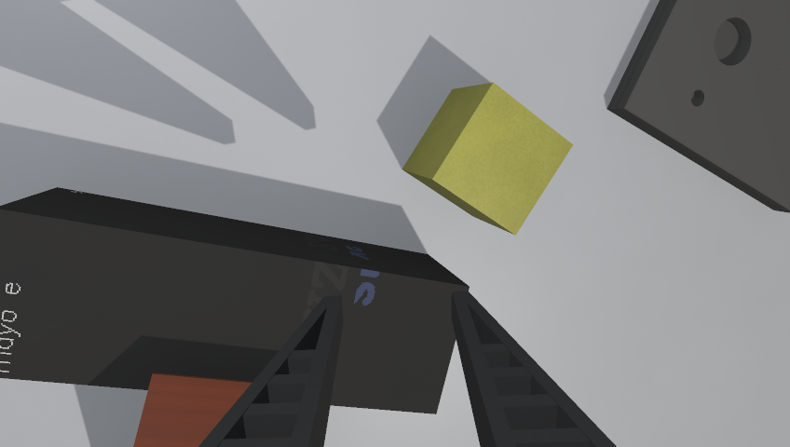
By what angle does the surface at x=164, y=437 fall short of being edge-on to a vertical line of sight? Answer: ~46°
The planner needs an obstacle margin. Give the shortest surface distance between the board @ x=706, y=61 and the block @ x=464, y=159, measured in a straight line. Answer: ~41 millimeters
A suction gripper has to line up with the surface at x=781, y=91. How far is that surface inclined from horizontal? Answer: ~0°
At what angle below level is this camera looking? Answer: ~72°
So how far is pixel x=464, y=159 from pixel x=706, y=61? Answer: ~124 millimeters
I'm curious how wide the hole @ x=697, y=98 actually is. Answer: ~7 millimeters
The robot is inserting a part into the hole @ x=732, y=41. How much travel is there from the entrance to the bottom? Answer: ~6 millimeters
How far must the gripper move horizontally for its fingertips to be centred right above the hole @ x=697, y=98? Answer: ~157 millimeters
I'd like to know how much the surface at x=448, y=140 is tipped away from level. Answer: ~90°
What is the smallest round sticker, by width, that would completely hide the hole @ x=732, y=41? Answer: ~19 millimeters
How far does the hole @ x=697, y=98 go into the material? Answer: ~5 millimeters
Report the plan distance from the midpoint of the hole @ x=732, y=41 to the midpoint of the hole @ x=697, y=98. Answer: ~27 millimeters
